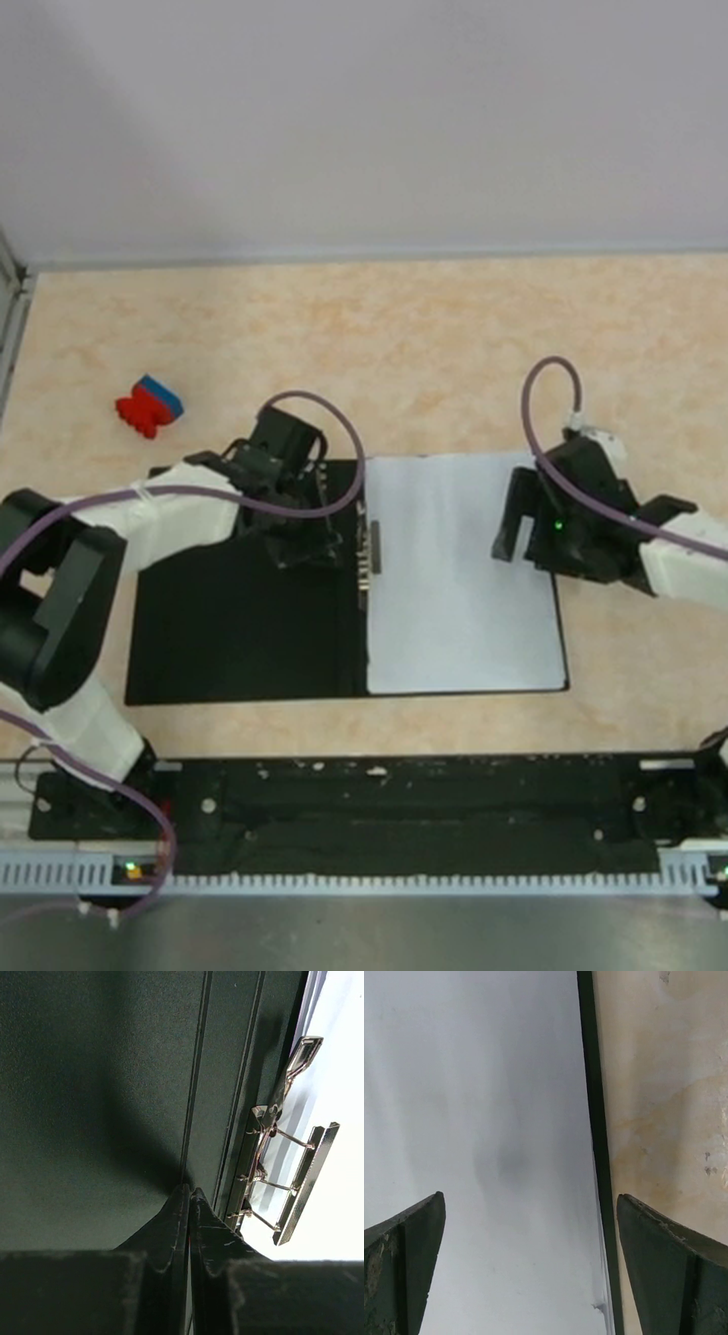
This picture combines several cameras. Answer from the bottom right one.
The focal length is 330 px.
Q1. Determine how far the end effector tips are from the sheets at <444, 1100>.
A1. About 2.8 inches

